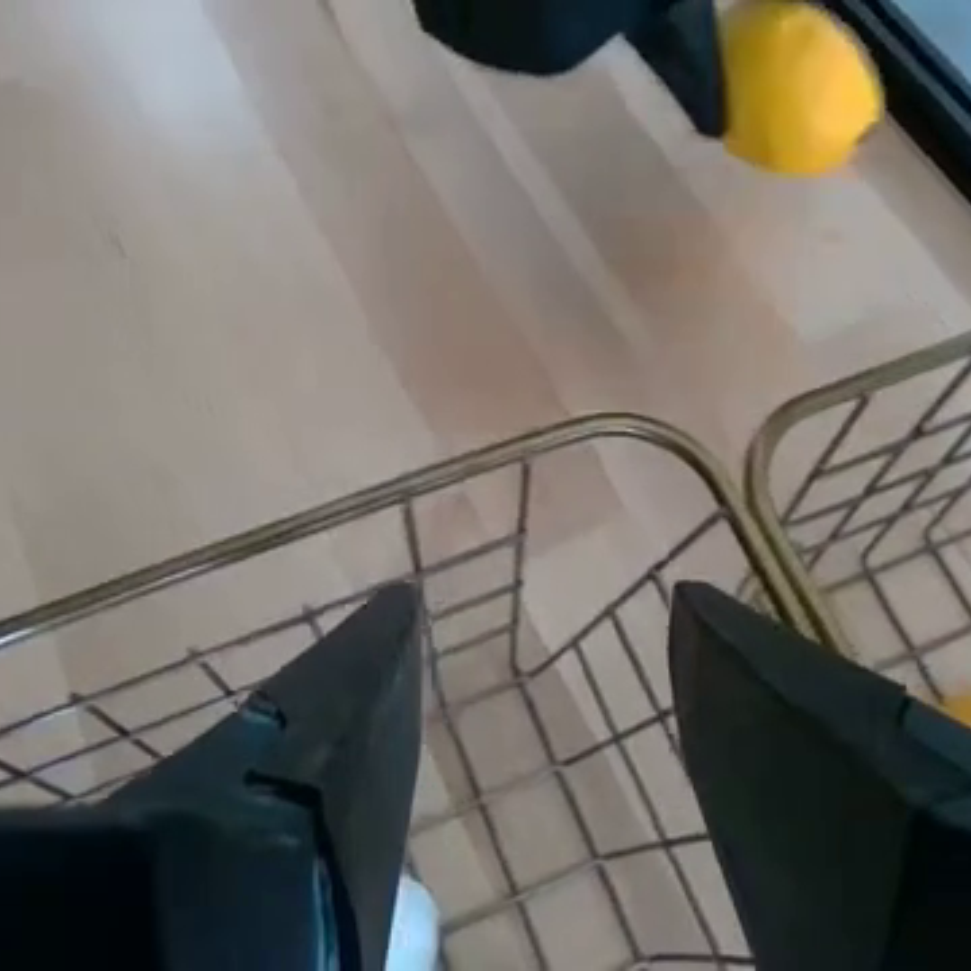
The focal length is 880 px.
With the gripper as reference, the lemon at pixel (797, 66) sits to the right.
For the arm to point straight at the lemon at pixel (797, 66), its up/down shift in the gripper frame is 8.4 centimeters up.
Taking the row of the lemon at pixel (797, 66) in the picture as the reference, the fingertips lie below it.
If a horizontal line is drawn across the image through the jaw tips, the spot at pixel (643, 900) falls below it.
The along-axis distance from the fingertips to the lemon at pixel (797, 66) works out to 23.1 centimeters.
